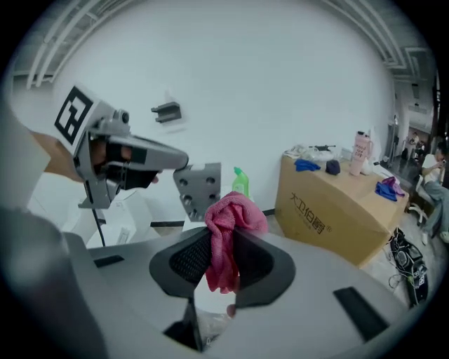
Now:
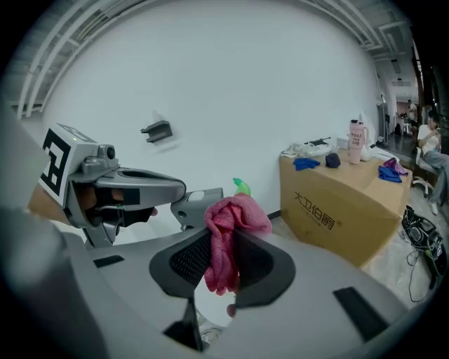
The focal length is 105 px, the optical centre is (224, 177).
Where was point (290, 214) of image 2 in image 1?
[283, 214]
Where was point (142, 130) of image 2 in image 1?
[152, 109]
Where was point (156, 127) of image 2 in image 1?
[166, 107]
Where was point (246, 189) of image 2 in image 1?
[245, 180]
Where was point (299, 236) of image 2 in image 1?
[288, 236]
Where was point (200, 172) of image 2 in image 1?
[202, 158]
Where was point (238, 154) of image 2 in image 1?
[242, 146]
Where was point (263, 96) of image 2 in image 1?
[276, 93]
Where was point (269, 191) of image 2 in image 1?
[266, 187]
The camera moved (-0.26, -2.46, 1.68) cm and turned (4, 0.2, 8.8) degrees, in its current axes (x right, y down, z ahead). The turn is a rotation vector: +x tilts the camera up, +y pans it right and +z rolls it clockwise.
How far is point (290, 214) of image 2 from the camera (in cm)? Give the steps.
Match in image 1: (283, 214)
Lens distortion: too large to triangulate
Depth by eye ≈ 79.5 cm
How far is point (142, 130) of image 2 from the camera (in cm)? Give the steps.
Match in image 1: (152, 109)
Lens distortion: too large to triangulate
Depth by eye ≈ 49.8 cm
